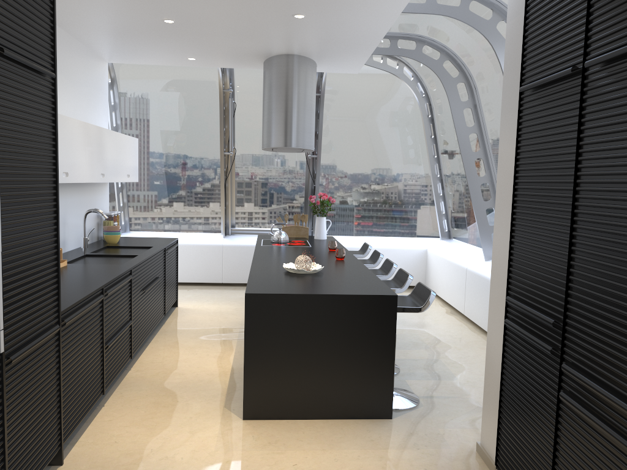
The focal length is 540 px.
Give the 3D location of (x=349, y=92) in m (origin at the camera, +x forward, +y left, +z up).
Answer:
(7.74, -0.51, 2.03)

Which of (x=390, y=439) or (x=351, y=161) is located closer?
(x=390, y=439)

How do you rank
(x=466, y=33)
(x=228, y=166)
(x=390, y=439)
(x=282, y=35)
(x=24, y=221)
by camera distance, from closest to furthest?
(x=24, y=221), (x=390, y=439), (x=282, y=35), (x=466, y=33), (x=228, y=166)

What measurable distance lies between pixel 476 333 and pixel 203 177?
4.51m

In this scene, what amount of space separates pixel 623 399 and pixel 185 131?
6.94 meters

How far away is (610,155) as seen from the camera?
6.60 ft

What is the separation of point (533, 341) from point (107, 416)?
2712 millimetres

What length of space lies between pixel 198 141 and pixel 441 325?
14.1 ft

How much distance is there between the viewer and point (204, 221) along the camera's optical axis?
27.5 feet

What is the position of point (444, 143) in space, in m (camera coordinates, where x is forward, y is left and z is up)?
(7.76, -1.88, 1.31)

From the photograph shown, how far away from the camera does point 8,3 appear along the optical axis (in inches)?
89.7

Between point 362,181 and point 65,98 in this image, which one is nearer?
point 65,98

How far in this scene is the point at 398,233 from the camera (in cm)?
866

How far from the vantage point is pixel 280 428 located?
3.50m

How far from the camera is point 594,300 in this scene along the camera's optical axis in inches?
82.3

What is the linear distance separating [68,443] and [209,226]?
5375mm

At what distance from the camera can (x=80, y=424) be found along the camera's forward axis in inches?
137

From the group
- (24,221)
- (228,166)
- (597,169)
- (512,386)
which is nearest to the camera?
(597,169)

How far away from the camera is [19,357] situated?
2.40m

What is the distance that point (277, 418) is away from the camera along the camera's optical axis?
362 cm

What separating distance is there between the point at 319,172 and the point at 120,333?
4.71 meters

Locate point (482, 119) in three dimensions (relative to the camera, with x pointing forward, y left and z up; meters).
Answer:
(6.20, -1.93, 1.32)

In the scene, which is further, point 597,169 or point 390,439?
point 390,439
